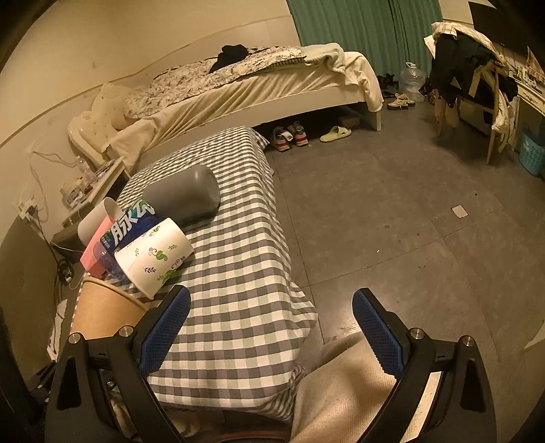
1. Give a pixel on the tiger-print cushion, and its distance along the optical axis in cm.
No tiger-print cushion in view.
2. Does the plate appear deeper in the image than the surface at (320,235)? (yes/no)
Not in this picture.
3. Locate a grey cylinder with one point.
(183,194)
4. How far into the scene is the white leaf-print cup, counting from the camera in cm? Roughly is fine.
20 centimetres.
